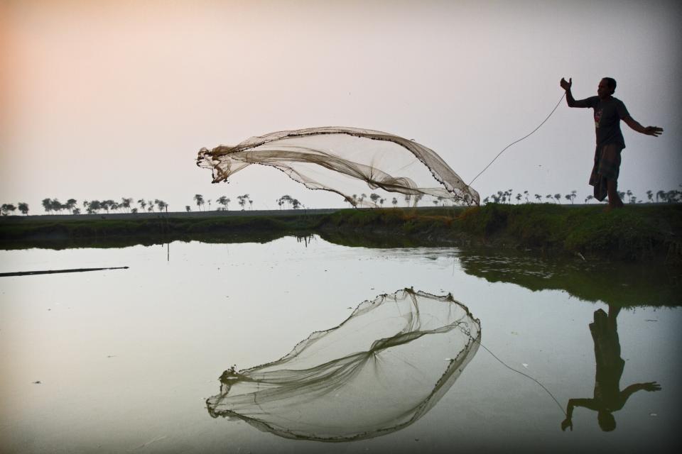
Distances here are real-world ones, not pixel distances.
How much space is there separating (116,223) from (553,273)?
3602 centimetres

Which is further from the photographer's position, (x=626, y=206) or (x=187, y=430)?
(x=626, y=206)

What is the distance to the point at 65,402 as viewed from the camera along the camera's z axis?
4.27m

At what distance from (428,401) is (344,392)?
2.35ft

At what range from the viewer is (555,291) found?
838cm

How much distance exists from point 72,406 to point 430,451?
2.98m

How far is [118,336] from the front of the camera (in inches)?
257

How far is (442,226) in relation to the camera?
2088 centimetres

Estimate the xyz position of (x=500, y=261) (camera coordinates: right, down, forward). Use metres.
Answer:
(4.02, 0.87, 12.57)

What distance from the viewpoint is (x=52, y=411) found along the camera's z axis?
410cm

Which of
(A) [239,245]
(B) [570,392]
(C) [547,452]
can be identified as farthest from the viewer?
(A) [239,245]

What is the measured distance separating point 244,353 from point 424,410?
2.37 meters

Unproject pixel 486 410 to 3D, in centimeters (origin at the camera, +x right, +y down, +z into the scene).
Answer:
(108, 136, 370)

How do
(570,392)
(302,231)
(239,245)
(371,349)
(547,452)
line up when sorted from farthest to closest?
(302,231) → (239,245) → (371,349) → (570,392) → (547,452)

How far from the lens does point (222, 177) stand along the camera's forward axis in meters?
6.76

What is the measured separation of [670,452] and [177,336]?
5.24 meters

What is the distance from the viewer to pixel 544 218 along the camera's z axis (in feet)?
49.0

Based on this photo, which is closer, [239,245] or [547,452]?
[547,452]

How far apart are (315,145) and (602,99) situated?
470 centimetres

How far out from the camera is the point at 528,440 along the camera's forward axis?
3.24 m

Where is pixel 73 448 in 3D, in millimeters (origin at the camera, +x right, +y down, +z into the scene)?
(-1819, 1510, 3393)

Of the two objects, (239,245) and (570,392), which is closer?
(570,392)

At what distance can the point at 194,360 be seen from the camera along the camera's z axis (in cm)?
530
